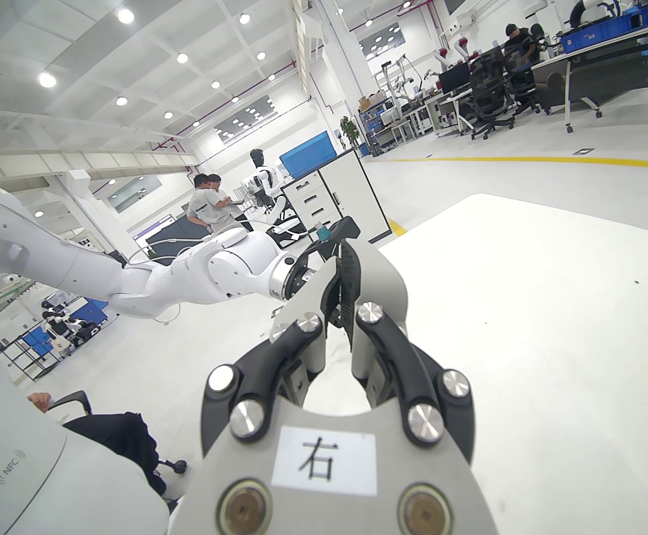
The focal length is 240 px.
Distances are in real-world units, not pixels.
how far apart the spot at <170, 129> and the spot at <197, 62>
2.23 m
How far does the camera sit from the spot at <197, 62>?
4.32 m
Say which is more distant from the camera: the spot at <516, 489> or the spot at <285, 109>.
The spot at <285, 109>
For this image, determine the depth of the spot at <428, 25>.
5.48 m
So how far is the spot at <156, 181> from the spot at <166, 464>?
6.20 m
Let me know the depth of the spot at <156, 181>.
5.69 m
Determine the distance from the spot at <428, 25> to the spot at <516, 489>.
8.11 m
